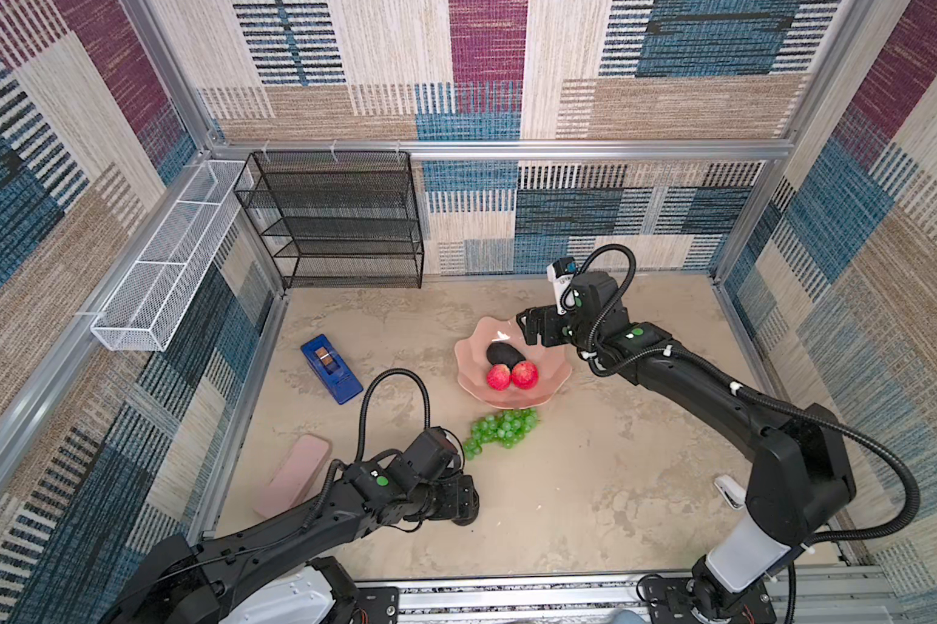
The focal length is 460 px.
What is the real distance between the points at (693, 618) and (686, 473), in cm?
24.6
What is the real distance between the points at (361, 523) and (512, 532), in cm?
36.8
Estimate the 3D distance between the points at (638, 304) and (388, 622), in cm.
89.6
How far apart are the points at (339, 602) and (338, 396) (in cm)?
42.5
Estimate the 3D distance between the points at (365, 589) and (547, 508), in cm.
34.3
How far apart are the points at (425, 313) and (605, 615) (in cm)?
74.0
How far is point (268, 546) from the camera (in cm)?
47.4
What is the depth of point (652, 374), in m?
0.600
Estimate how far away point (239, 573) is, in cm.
44.3
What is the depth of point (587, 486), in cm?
87.9
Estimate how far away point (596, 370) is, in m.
0.648
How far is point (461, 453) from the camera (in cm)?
69.2
